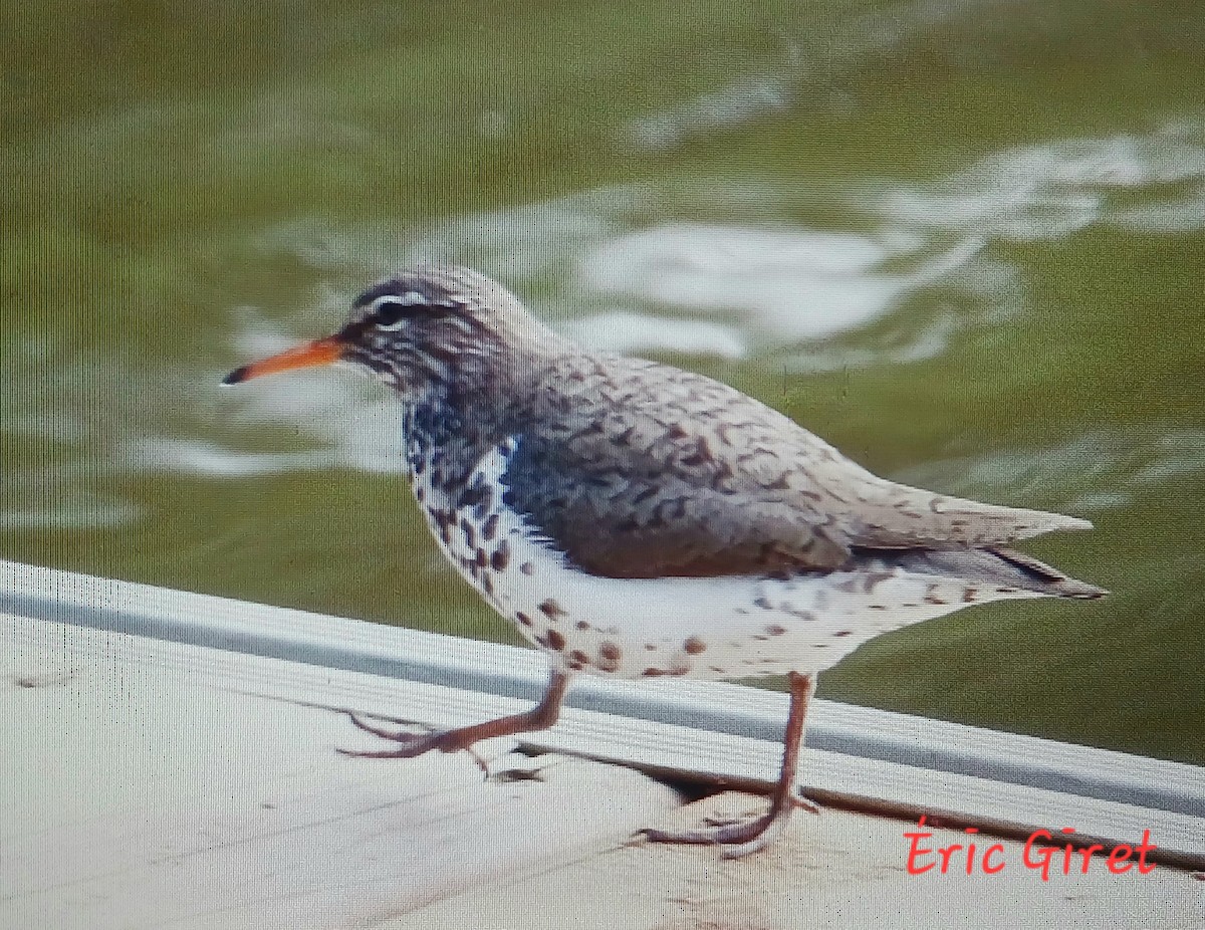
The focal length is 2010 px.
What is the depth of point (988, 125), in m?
0.419
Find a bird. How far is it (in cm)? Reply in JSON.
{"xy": [651, 515], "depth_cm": 38.6}
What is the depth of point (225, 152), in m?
0.418
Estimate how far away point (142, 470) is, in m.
0.415
